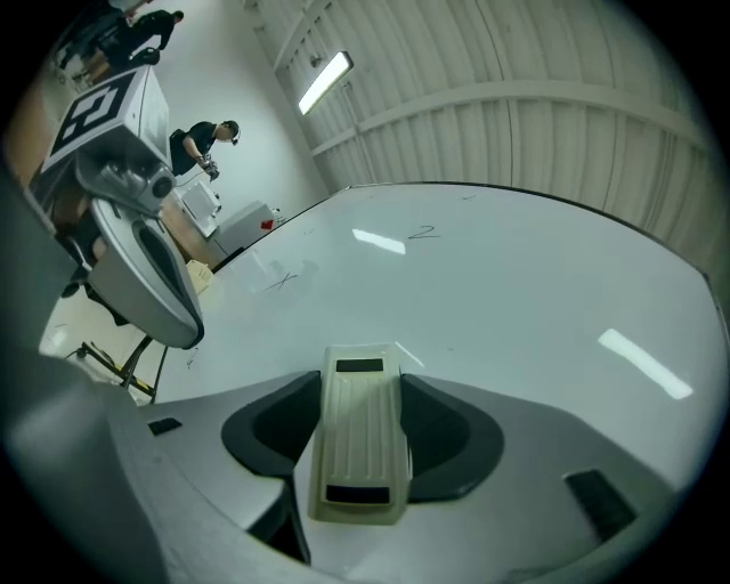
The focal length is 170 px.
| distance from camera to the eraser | 7.9 centimeters |
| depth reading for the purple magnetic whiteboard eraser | not in this picture |
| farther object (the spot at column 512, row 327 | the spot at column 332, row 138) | the spot at column 332, row 138 |
